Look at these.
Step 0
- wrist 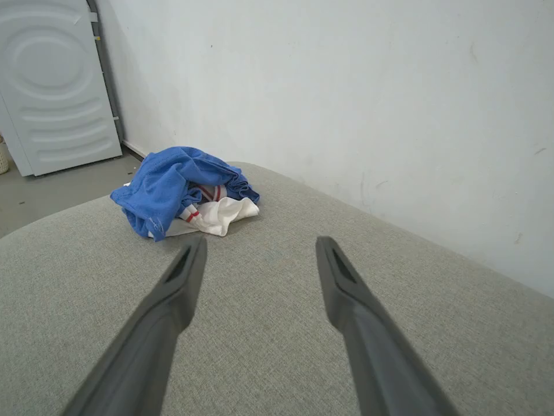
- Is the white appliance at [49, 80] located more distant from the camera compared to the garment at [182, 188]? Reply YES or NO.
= YES.
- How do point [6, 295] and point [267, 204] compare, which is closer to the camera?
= point [6, 295]
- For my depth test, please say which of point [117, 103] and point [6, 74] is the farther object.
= point [117, 103]
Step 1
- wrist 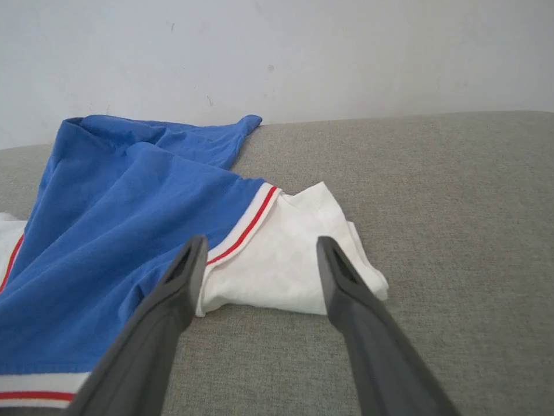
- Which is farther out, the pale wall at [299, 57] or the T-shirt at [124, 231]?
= pale wall
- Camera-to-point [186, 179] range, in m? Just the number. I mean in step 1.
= 0.277
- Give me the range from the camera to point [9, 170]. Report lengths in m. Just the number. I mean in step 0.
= 1.465
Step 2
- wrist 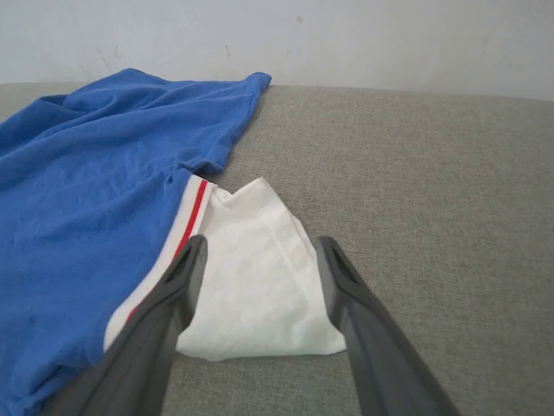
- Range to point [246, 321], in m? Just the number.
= 0.170
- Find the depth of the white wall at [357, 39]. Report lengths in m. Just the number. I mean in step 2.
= 0.439
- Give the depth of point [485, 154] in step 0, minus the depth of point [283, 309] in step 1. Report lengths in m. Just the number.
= 0.230
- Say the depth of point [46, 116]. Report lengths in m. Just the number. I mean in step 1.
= 0.603
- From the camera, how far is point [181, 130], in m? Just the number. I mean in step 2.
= 0.297
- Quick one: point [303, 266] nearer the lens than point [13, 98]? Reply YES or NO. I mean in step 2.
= YES.
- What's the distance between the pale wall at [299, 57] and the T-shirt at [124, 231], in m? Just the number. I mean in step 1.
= 0.397
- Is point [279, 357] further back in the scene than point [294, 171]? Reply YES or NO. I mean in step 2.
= NO.
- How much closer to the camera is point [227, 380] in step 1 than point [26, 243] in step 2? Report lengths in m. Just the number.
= 0.043
